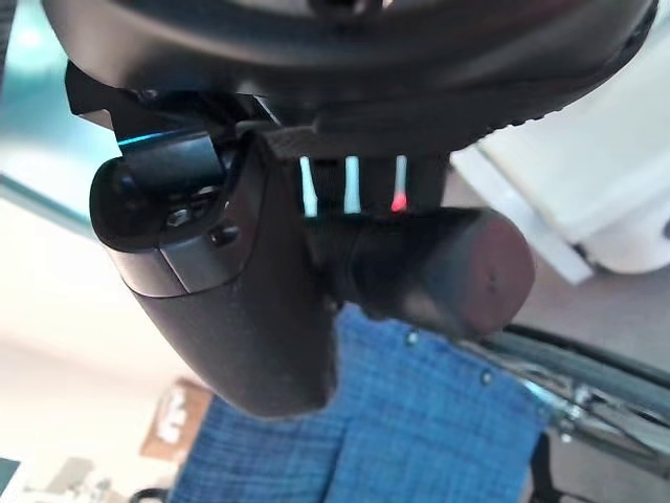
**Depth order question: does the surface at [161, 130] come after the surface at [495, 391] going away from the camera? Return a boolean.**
False

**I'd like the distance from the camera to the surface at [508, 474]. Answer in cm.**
~35.7 centimeters.

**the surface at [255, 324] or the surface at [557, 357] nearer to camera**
The surface at [255, 324].

